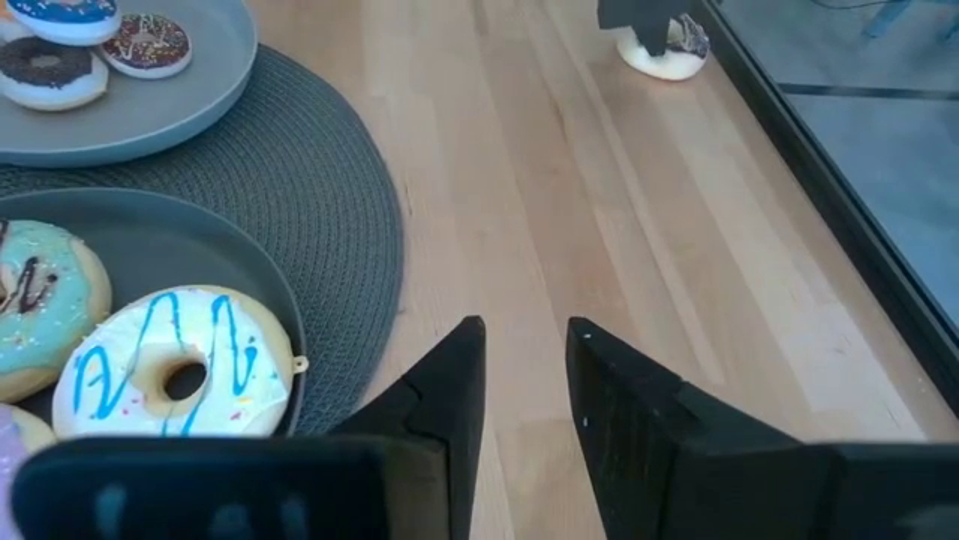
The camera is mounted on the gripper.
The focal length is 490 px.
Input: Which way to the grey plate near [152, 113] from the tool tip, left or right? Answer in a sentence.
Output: For alignment with the grey plate near [152, 113], the direction of travel is left.
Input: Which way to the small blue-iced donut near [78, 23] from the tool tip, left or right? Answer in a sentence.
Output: For alignment with the small blue-iced donut near [78, 23], the direction of travel is left.
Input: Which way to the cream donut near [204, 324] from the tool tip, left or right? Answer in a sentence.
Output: For alignment with the cream donut near [204, 324], the direction of travel is left.
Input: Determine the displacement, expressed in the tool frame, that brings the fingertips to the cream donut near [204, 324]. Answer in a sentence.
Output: The hand-frame displacement from the fingertips to the cream donut near [204, 324] is 4.8 inches to the left, 1.3 inches down and 3.0 inches forward.
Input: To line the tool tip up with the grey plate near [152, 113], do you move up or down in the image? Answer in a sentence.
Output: In this camera frame, the fingers aim at the grey plate near [152, 113] once they move up.
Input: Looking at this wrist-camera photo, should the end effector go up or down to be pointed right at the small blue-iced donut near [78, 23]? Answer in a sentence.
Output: Per the wrist feed, pointing the jaws at the small blue-iced donut near [78, 23] needs a move up.
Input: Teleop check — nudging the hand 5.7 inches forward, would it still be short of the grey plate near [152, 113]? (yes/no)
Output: Yes.
